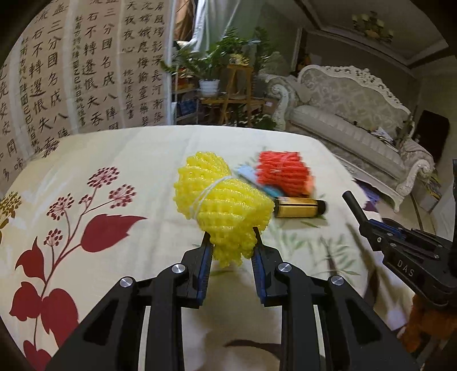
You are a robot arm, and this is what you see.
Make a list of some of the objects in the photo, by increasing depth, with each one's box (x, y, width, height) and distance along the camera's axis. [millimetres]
1. green potted plant: [217, 28, 32, 38], 1007 mm
2. wooden stool: [219, 64, 34, 62], 1045 mm
3. green potted plant: [250, 27, 24, 71], 1050 mm
4. green potted plant: [161, 28, 87, 69], 1077 mm
5. white flower pot: [199, 80, 21, 17], 1127 mm
6. green potted plant: [230, 105, 46, 25], 1554 mm
7. ornate beige sofa: [262, 65, 172, 147], 1566 mm

